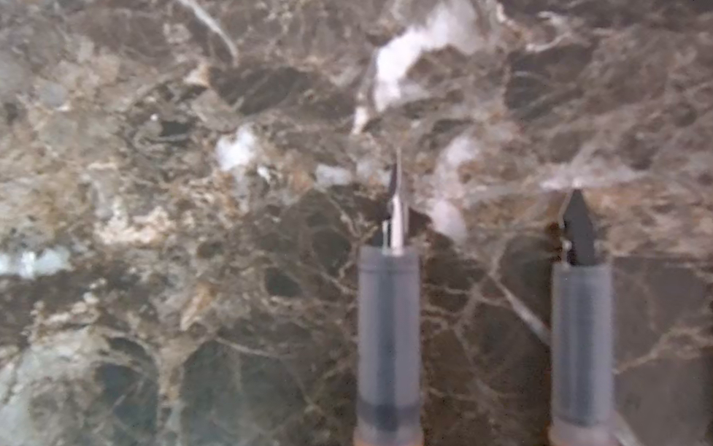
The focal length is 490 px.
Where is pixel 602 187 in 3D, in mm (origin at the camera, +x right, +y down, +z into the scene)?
(49, -7, 95)

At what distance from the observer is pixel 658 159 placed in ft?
0.308

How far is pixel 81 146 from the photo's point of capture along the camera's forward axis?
0.341ft

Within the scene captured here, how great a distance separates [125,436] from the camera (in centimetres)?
10.4

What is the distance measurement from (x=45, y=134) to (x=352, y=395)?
0.080 m

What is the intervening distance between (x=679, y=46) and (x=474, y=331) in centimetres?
6.6

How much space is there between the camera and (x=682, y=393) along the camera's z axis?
94 millimetres

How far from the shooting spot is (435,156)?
9.8 centimetres

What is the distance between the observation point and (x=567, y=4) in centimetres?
9.5

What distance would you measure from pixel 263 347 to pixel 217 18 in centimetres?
6.3

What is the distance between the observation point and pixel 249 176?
0.331ft

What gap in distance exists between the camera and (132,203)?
0.103 metres

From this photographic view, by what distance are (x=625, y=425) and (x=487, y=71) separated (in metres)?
0.072

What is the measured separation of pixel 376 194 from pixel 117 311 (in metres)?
0.058

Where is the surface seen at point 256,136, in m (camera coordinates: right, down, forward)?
(-0.020, -0.016, 0.101)

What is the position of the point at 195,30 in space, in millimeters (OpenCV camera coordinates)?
(-32, -37, 101)

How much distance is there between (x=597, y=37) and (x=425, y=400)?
76mm

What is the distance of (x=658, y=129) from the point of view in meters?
0.094
